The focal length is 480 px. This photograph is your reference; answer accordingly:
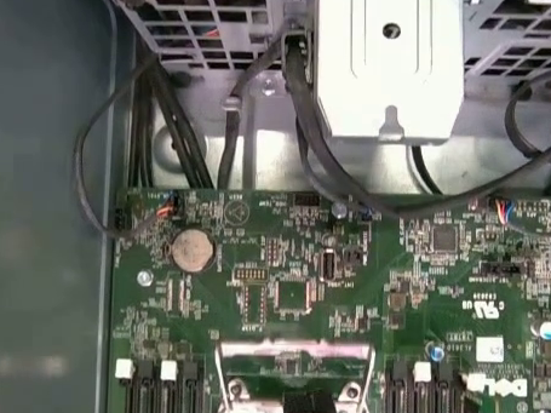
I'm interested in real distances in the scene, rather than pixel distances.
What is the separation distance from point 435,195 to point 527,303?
6.9 centimetres

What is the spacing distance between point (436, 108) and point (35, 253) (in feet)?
0.481

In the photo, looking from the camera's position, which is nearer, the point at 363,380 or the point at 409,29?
the point at 409,29

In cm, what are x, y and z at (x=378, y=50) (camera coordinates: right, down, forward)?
(3.4, -5.1, 15.8)

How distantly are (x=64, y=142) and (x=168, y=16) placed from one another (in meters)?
0.065

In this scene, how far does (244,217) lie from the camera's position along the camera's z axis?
237mm

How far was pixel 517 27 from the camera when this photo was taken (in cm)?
19.1

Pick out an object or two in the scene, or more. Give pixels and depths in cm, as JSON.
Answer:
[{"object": "bumpy green board", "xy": [296, 271], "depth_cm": 23.4}, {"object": "thin shiny cover", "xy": [288, 351], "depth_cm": 23.1}]

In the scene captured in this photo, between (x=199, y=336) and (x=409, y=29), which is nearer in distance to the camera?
(x=409, y=29)

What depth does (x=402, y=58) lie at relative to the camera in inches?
6.22

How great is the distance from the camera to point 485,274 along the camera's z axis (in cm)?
23.1

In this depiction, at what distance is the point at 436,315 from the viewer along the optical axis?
23.1 centimetres

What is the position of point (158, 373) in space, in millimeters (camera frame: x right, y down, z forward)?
(-54, 77, 221)

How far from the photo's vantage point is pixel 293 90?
0.171 meters

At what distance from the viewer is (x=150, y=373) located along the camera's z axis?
21.4 cm

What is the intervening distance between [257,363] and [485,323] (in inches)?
4.41

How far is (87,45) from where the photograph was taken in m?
0.210

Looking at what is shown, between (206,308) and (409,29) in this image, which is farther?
(206,308)
